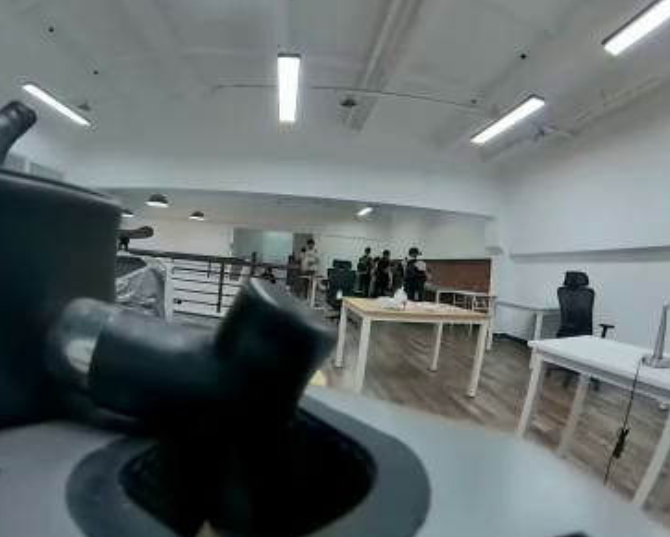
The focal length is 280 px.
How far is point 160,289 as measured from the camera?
5.186ft

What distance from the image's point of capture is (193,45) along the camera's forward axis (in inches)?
107.09

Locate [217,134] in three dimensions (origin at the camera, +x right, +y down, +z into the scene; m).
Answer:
(-1.971, -2.386, 4.293)

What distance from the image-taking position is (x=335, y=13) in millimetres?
2440

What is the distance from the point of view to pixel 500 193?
5.214 metres

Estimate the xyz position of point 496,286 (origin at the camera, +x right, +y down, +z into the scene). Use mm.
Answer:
(3148, 366, 5447)

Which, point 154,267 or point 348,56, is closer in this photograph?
point 154,267

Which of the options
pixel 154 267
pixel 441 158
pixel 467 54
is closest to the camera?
pixel 154 267

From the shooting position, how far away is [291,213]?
5.756 meters

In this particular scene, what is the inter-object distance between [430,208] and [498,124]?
1940 millimetres

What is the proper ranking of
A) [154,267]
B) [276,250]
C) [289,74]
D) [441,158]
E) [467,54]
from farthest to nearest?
[276,250] → [441,158] → [467,54] → [289,74] → [154,267]

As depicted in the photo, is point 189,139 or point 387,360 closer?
point 387,360

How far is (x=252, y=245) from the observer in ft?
18.792

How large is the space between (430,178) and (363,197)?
4.270ft

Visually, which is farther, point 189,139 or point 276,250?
point 276,250

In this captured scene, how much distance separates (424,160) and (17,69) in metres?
7.150

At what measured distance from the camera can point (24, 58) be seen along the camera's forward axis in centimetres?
177.2

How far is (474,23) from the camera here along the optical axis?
233.2 cm

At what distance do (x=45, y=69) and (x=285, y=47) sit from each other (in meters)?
3.872

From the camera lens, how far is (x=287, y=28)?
2.617 m

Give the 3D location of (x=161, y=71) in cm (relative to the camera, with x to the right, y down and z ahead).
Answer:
(-245.4, -304.0, 310.0)

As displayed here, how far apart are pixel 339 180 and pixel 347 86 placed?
1.525 m

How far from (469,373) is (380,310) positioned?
178.2 centimetres
